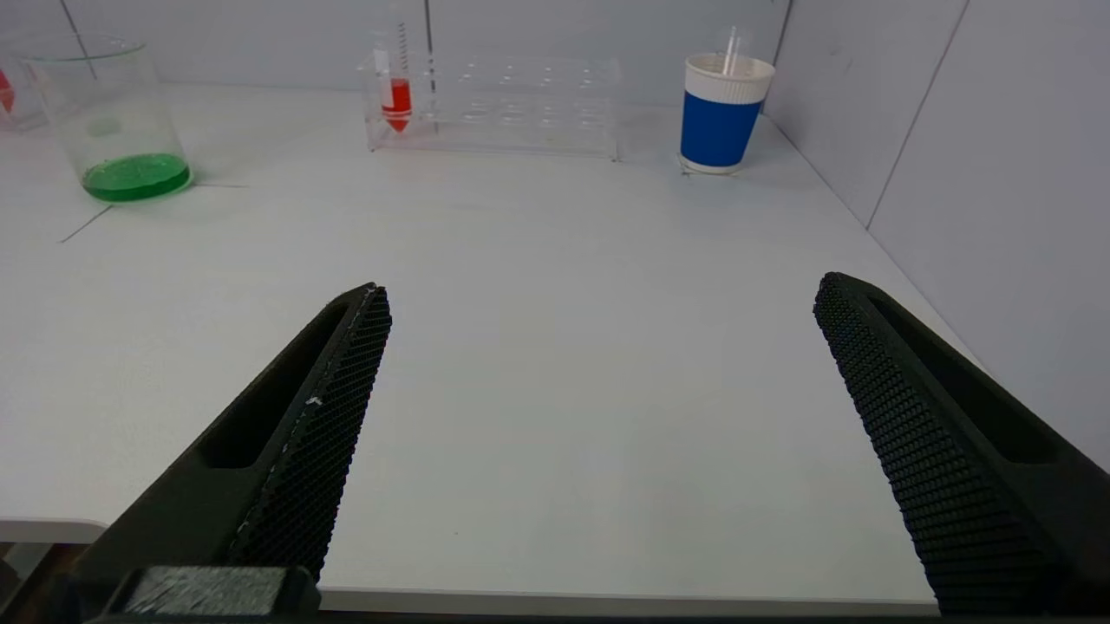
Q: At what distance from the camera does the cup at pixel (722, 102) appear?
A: That's 475 mm.
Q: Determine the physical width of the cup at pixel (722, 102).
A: I'd put it at 63 mm.
